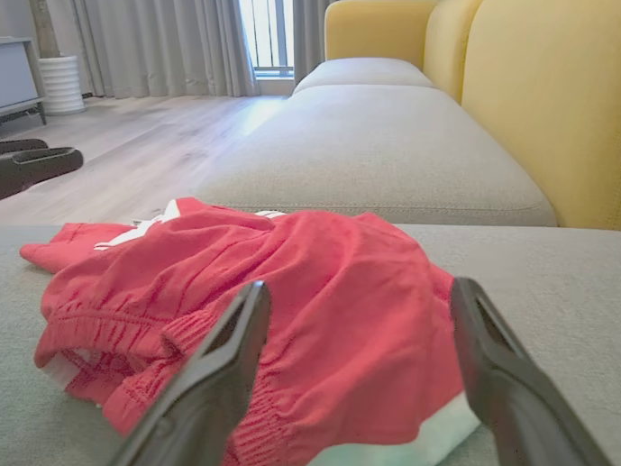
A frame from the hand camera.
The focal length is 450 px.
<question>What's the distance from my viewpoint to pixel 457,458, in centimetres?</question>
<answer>19.7 cm</answer>
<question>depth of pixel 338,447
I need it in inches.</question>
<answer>6.9 in</answer>
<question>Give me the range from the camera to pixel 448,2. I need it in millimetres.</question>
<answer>1968 mm</answer>
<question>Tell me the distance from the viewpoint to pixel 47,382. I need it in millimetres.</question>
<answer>256 mm</answer>
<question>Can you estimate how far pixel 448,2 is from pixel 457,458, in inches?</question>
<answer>85.5 in</answer>
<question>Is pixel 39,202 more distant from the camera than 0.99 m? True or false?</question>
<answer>True</answer>
